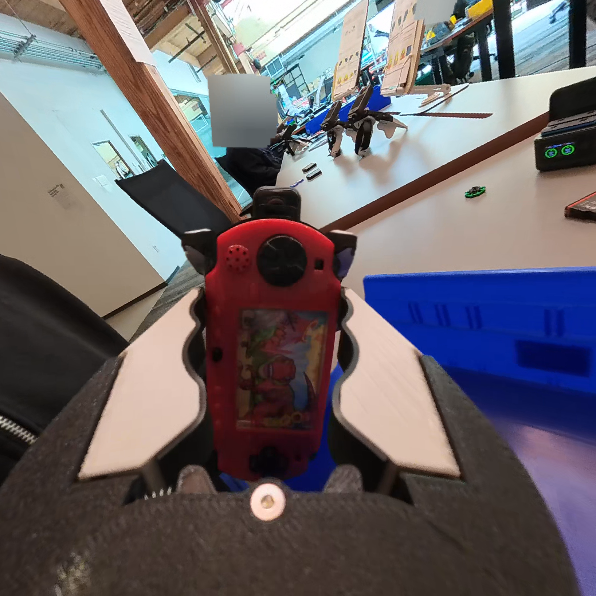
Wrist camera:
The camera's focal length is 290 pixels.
Q1. Looking at this photo, what's the depth of the surface at (x=30, y=194)?
A1. 3.29 metres

Q2. Compute the depth difference, the surface at (x=572, y=67) minus the surface at (x=411, y=283).
A2. 2.23 metres

Q3. Are the camera and the surface at (x=128, y=277) separated by more than 3 metres? Reply YES or NO.
A3. YES

Q4. Is the surface at (x=116, y=208) more in the foreground than the surface at (x=371, y=453)? Reply YES or NO.
A4. NO

Q5. Does the surface at (x=414, y=228) sit beyond the 1 metre mark from the camera? Reply YES or NO.
A5. NO

Q6. Measure how far the surface at (x=572, y=67) and the surface at (x=411, y=283) are from each other.
A6. 3.40 metres

Q7. How far is the surface at (x=30, y=194) away from the surface at (x=414, y=228)?
A7. 4.47 metres

